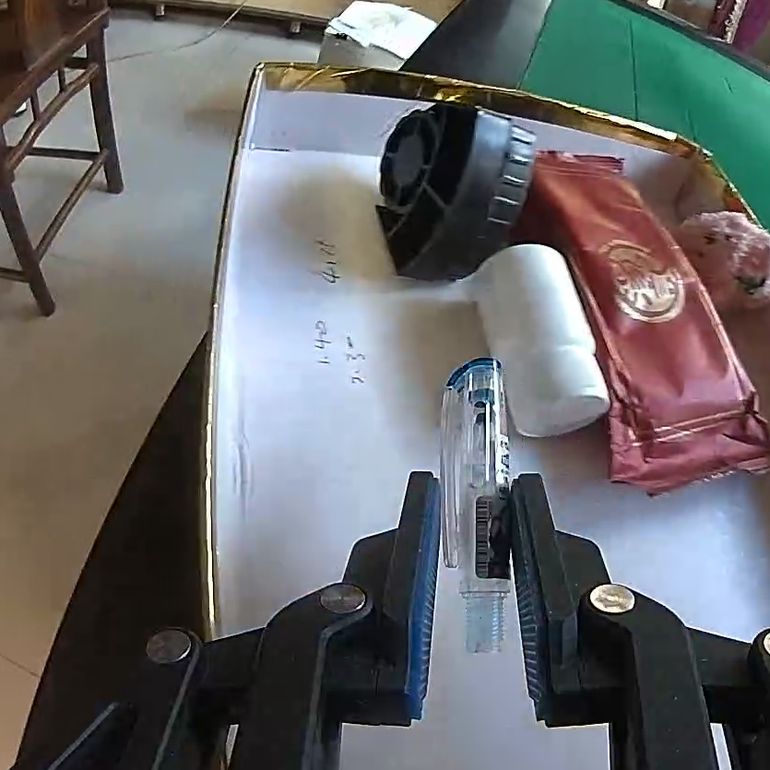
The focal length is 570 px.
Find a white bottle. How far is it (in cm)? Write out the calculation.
Location: (542, 336)
Endpoints: (511, 246), (569, 432)
Span in the image = sqrt((569 - 511)^2 + (432 - 246)^2) = 195 px
Actual span ≈ 6.3 cm
Depth = focal length * actual span / span in the image = 570 * 6.3 / 195 = 18.4 cm
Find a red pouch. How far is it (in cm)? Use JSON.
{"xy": [649, 318], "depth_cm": 19.4}
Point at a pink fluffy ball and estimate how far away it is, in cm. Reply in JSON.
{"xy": [737, 248], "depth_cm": 22.5}
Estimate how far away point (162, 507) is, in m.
0.139
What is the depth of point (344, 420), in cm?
16.5
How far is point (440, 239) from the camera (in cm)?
17.8
